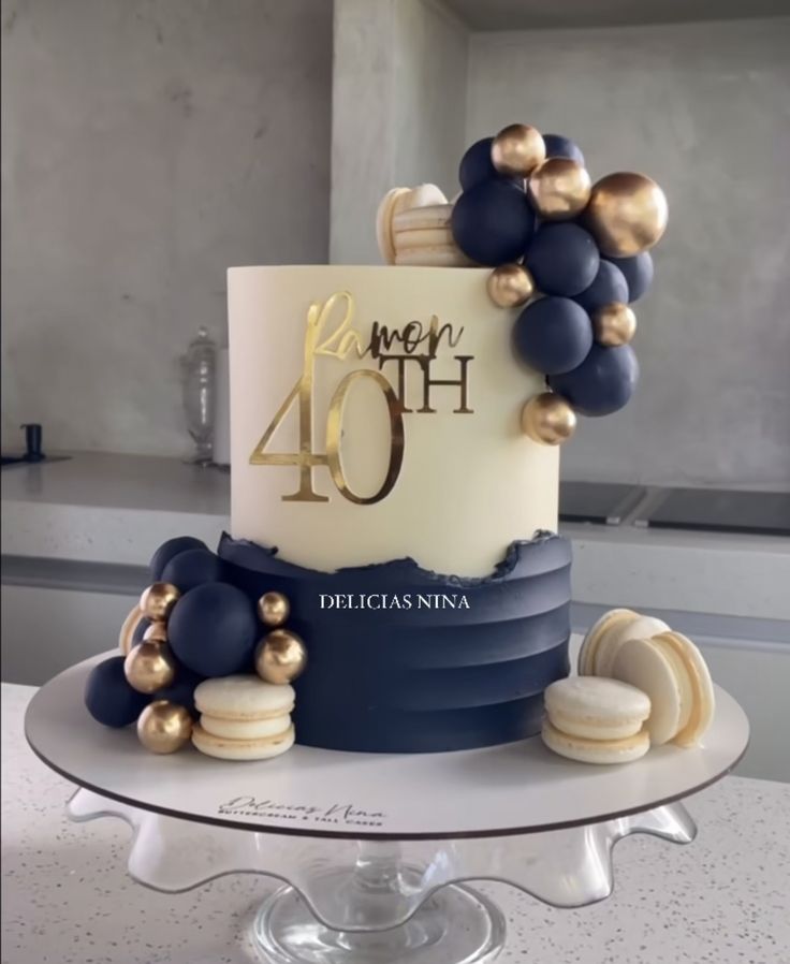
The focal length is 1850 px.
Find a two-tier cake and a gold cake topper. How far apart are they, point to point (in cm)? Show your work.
Two-tier cake: at (399, 472), depth ≈ 79.3 cm
Gold cake topper: at (395, 400), depth ≈ 78.7 cm
Gap across the image ≈ 3.1 cm
Depth gap = 79.3 − 78.7 = 0.6 cm
Total distance = √(gap across the image² + depth gap²) = √(3.1² + 0.6²) = 3.2 cm
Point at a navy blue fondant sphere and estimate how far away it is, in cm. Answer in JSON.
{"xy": [214, 630], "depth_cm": 78.6}
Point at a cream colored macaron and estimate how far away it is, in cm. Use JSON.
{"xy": [690, 686], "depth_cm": 80.2}
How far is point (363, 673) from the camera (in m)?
0.80
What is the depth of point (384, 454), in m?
0.79
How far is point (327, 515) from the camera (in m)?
0.80
